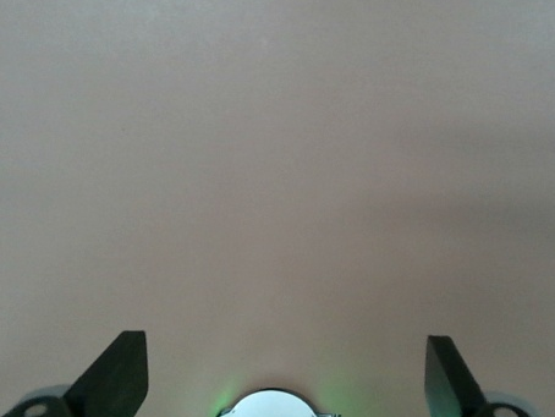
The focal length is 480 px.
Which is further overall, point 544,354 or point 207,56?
point 544,354

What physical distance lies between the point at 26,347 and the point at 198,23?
0.565 metres

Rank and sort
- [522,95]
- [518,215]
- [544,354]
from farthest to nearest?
[544,354]
[518,215]
[522,95]

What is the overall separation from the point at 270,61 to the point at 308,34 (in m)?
0.060

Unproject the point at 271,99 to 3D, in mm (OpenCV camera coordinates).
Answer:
(-7, -144, 625)

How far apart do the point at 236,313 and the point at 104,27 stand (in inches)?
17.24

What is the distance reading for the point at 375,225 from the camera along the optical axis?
0.664m

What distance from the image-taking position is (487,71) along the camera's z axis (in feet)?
1.922

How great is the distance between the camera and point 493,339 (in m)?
0.699

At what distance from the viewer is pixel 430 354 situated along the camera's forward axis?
0.473ft

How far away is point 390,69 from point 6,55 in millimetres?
506

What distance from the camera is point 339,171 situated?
64.6 centimetres

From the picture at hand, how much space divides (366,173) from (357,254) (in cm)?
12.1

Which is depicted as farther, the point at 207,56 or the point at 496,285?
the point at 496,285

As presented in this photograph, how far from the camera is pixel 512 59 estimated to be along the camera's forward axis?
578mm

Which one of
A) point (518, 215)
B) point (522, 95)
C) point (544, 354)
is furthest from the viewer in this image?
point (544, 354)

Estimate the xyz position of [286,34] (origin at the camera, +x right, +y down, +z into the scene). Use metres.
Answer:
(0.012, -0.223, 0.599)

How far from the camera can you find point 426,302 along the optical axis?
0.692 meters

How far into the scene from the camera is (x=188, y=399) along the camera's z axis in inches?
30.82

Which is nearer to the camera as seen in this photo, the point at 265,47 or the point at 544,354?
the point at 265,47

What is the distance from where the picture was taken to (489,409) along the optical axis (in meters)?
0.108

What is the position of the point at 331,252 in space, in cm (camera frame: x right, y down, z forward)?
(7.9, 6.3, 68.3)

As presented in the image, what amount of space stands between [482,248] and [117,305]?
54.5 cm
